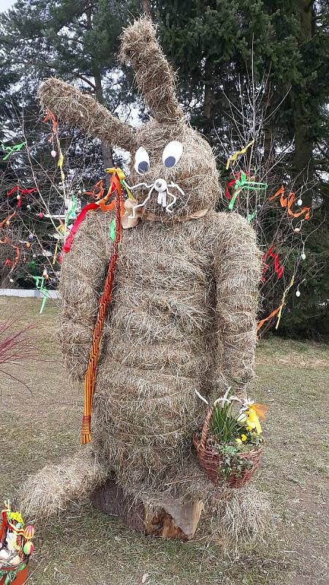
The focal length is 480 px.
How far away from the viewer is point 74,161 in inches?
332

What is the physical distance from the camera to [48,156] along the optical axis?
9773 millimetres

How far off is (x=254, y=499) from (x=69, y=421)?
255cm

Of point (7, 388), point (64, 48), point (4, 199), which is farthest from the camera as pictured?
point (4, 199)

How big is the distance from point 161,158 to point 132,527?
6.22ft

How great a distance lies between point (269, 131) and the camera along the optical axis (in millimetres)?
7848

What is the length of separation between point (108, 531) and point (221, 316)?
1.31 metres

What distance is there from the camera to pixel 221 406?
2.15 meters

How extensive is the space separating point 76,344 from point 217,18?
5811 millimetres

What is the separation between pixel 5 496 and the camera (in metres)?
2.89

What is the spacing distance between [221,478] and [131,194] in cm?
138

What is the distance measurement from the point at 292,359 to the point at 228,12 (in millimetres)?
4930

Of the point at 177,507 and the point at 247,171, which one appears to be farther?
the point at 247,171

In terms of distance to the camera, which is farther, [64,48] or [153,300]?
[64,48]

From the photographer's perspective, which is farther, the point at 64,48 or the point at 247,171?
the point at 64,48

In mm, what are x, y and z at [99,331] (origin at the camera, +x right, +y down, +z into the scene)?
(-317, 192, 2359)

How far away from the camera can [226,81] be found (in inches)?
285

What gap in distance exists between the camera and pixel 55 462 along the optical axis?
11.1 ft

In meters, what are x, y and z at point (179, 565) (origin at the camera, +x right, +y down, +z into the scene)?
(0.07, 1.32, 2.32)

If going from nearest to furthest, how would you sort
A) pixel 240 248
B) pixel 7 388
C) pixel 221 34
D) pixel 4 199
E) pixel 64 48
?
pixel 240 248, pixel 7 388, pixel 221 34, pixel 64 48, pixel 4 199

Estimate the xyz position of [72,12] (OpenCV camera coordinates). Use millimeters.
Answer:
(-1740, -5303, 9125)

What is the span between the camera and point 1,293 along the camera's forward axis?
10.7m

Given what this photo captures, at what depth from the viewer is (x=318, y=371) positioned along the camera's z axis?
678cm
